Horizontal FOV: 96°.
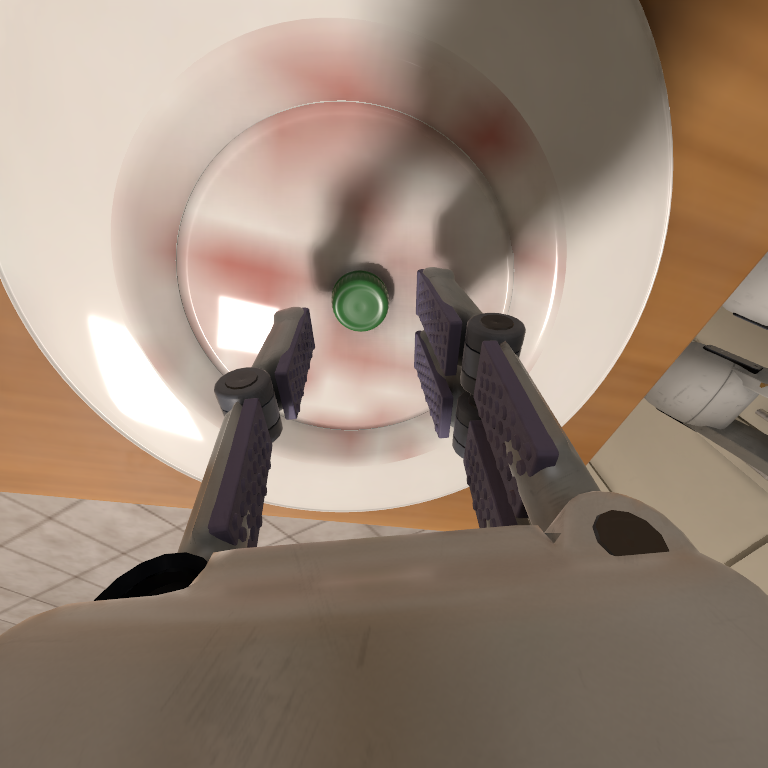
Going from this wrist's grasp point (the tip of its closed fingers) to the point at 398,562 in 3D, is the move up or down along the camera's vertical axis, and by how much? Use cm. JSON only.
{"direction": "down", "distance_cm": 3.6}

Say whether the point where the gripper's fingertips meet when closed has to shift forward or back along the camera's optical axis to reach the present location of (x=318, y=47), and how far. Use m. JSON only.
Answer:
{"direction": "back", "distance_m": 0.022}

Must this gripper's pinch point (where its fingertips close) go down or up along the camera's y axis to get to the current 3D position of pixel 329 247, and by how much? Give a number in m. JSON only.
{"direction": "up", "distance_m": 0.046}

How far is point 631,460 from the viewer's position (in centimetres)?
84.8

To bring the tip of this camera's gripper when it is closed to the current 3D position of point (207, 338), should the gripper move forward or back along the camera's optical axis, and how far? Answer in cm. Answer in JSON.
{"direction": "forward", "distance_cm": 4.3}

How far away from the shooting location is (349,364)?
0.187 metres

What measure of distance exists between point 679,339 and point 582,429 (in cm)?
7.7

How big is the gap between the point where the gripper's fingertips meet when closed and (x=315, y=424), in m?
0.095

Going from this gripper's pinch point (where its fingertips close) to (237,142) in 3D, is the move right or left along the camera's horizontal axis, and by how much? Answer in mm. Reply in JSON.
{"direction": "left", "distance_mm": 47}

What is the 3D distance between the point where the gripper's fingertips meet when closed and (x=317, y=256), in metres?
0.054

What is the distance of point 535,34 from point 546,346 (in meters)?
0.117

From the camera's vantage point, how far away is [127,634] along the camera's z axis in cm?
3.2

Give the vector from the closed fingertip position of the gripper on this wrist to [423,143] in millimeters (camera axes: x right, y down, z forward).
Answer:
(22, -78, 3)

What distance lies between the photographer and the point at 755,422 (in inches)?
24.48

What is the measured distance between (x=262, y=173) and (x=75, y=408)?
0.566 ft

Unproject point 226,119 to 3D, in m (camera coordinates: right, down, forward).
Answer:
(-0.055, -0.092, 0.121)

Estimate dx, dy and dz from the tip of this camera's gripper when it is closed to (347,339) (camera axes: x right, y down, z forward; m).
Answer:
(-0.012, -0.009, 0.049)

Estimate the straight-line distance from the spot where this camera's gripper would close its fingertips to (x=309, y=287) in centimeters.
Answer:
5.2

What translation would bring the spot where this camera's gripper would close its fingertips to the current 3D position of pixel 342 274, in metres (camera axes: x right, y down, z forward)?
(-0.012, -0.036, 0.030)

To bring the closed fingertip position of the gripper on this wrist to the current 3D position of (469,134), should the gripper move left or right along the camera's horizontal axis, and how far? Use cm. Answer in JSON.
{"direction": "right", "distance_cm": 3.9}
